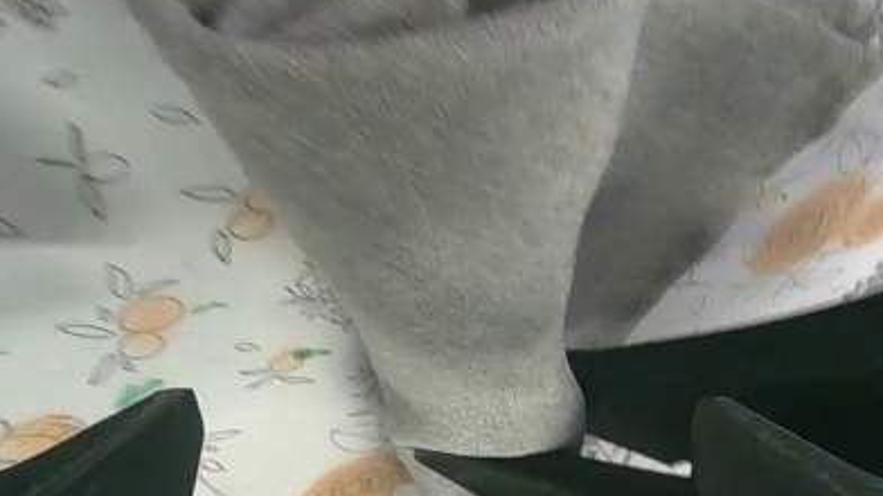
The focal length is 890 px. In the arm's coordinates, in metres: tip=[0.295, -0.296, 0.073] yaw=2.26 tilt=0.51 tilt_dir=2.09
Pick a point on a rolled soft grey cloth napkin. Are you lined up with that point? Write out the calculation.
Rolled soft grey cloth napkin: at (469, 140)
Where the gripper would land: (385, 319)
Offset right in the image ~ 0.013 m
Offset up in the image ~ 0.044 m
Image right, in the arm's axes = (cos(yaw), sin(yaw)) = (cos(2.26), sin(2.26)) = (-0.636, 0.772)
Image up, in the arm's axes = (-sin(yaw), cos(yaw)) = (-0.772, -0.636)
Move = offset right * image right + offset up * image up = 0.013 * (-0.636, 0.772) + 0.044 * (-0.772, -0.636) = (-0.042, -0.018) m
New position = tip + move = (0.295, -0.296) + (-0.042, -0.018) = (0.253, -0.314) m
Distance to move = sqrt((-0.042)**2 + (-0.018)**2) = 0.046 m
Lined up (within 0.02 m)? 0.046 >= 0.02, so no
